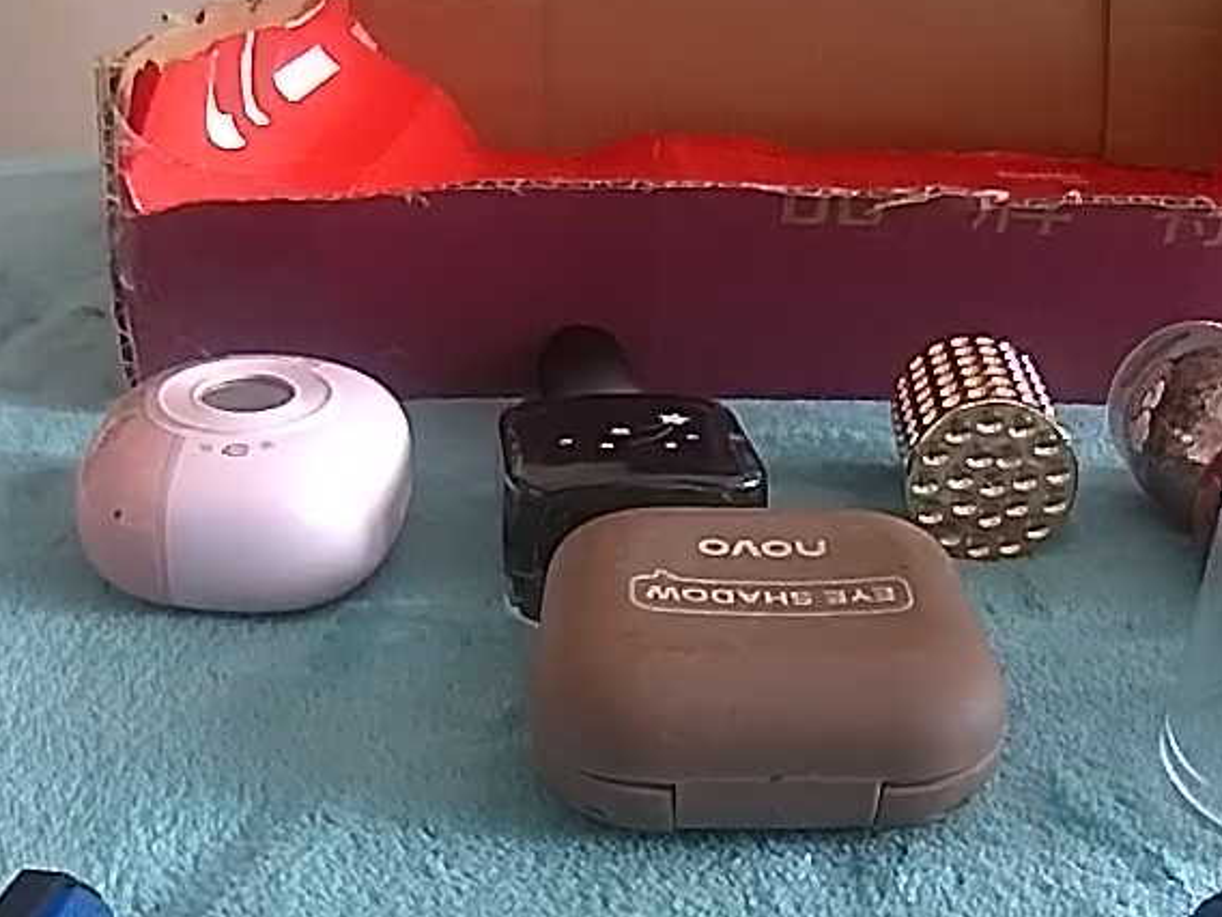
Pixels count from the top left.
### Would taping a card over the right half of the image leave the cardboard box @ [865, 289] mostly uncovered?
No

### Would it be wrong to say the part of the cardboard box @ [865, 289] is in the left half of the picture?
Yes

